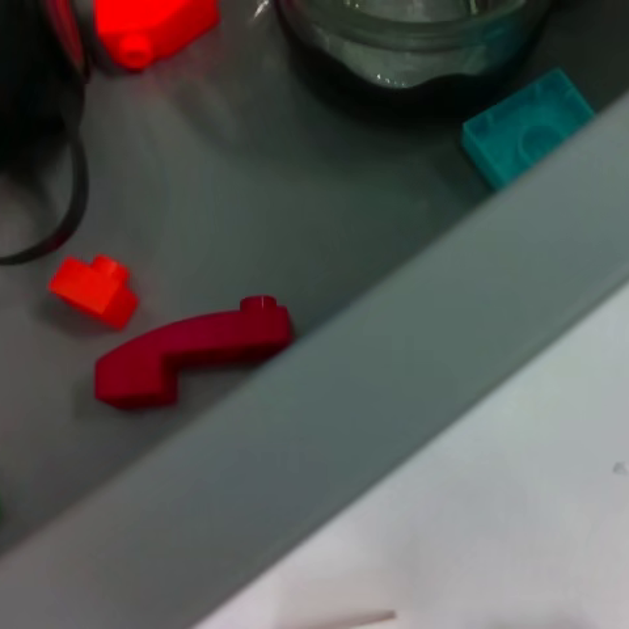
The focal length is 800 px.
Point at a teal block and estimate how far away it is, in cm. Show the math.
Pixel: (526, 125)
Opposite edges: (475, 161), (574, 87)
Span in the image = √((574 - 475)² + (161 - 87)²) = 124 px
Actual span ≈ 3.5 cm
Distance from the camera = focal length × actual span / span in the image = 800 × 3.5 / 124 = 22.6 cm
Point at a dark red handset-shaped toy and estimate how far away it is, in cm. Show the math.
Pixel: (188, 353)
Opposite edges: (96, 399), (285, 307)
Span in the image = √((285 - 96)² + (399 - 307)²) = 210 px
Actual span ≈ 5.0 cm
Distance from the camera = focal length × actual span / span in the image = 800 × 5.0 / 210 = 19.0 cm
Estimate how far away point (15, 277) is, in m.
0.21
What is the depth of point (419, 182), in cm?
22.4
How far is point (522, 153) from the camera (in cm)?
22.2
